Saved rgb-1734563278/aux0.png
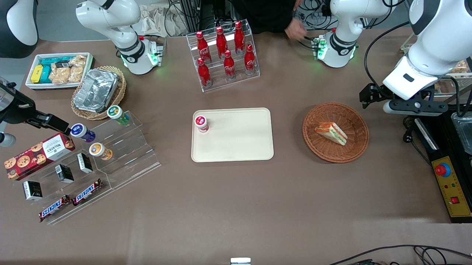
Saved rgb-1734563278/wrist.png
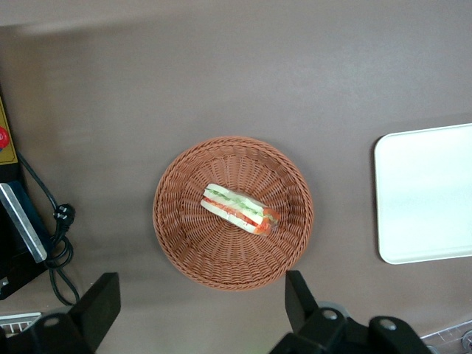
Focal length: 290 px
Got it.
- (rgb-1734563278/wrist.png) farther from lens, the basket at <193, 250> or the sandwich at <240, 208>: the basket
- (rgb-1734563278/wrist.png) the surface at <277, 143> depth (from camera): 21.8 inches
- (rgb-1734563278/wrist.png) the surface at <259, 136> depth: 21.7 inches
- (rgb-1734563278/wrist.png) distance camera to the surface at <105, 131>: 22.0 inches
